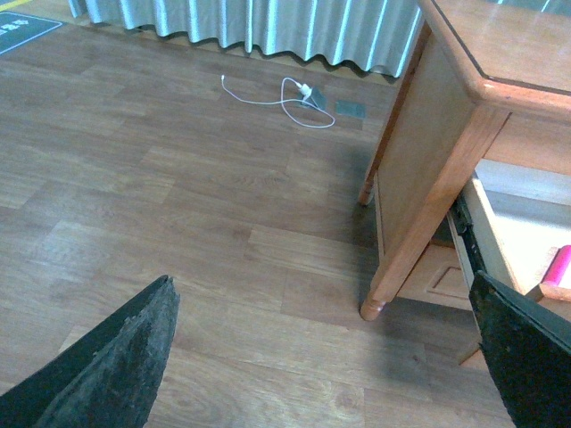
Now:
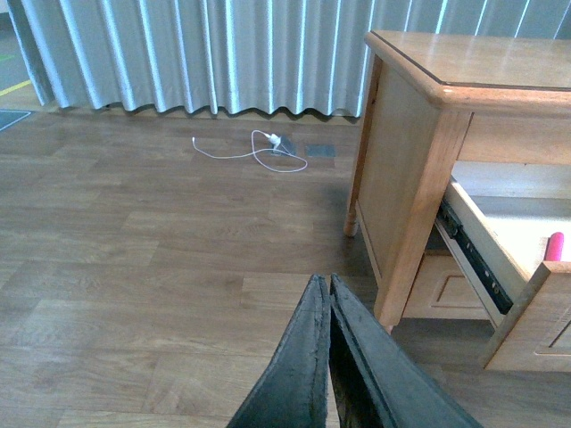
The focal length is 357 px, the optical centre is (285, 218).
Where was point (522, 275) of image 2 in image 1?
[517, 290]
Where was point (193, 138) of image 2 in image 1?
[222, 76]
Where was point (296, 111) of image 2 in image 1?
[333, 62]
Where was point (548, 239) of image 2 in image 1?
[558, 250]
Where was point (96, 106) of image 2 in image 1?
[129, 26]
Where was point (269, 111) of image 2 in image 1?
[305, 58]
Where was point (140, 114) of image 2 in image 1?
[172, 41]
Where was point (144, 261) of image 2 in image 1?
[159, 198]
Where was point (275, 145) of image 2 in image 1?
[304, 97]
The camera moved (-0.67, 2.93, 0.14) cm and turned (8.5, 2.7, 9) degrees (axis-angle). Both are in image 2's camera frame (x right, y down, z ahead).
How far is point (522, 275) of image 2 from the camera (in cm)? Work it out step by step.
Match in image 1: (517, 290)
Lens distortion: small
With the camera's turn undone = (517, 290) rotated by (-8.5, -2.7, -9) degrees = (514, 307)
Shift in y = 307 − 275 = 32 px
Pixels from centre = 307 − 218 = 89 px
Depth = (focal length × move down − pixels from centre × move ahead) / shift = (357 × 2.93 − 89 × 0.14) / 32 = (1046.01 − 12.46) / 32 = 1033.55 / 32 = 32.3 cm
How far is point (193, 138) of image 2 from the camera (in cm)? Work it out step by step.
Match in image 1: (222, 76)
Lens distortion: small
With the camera's turn undone = (222, 76) rotated by (-8.5, -2.7, -9) degrees = (191, 145)
Shift in y = 145 − 138 = 7 px, too small to triangulate
Depth ≈ 150.7 cm
